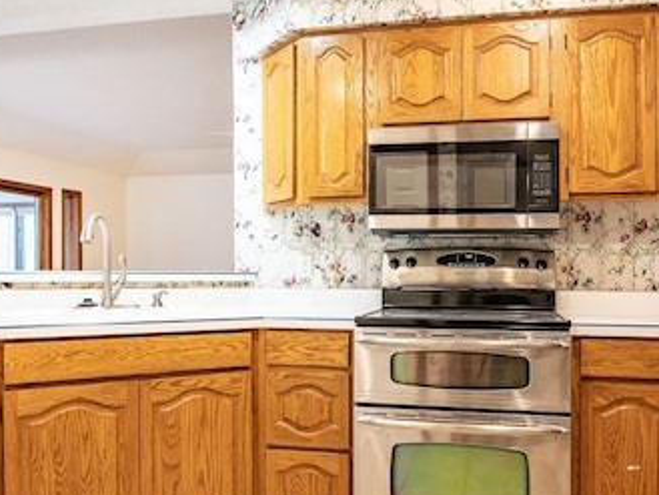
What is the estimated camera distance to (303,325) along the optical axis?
101 inches

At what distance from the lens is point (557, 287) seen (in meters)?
3.02

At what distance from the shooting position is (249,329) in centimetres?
256

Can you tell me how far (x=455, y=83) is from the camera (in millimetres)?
2871

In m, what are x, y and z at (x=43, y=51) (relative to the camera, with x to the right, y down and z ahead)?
(-1.90, -1.30, 4.55)

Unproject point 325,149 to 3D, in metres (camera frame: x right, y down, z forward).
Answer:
(-0.02, -0.40, 2.92)

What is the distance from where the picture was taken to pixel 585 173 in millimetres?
2807

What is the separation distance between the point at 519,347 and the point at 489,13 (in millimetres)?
1366

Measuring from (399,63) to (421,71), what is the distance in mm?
94

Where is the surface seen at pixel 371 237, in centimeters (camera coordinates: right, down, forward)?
(18, -4, 314)

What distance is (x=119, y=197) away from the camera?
7.97 metres

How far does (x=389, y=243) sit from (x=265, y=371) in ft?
2.87

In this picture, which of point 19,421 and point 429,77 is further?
point 429,77

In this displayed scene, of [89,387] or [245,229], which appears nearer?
[89,387]

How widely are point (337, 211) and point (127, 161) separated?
16.4 feet

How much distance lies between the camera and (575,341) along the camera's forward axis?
7.94 ft

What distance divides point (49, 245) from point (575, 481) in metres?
5.86

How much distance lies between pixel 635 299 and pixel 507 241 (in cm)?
57

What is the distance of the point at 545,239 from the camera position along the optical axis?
300cm

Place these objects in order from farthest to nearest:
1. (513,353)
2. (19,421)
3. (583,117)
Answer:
(583,117), (513,353), (19,421)

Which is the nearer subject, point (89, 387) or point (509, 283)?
point (89, 387)

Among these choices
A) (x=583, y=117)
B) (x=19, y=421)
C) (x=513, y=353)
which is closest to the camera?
(x=19, y=421)

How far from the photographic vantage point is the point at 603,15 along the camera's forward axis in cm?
286
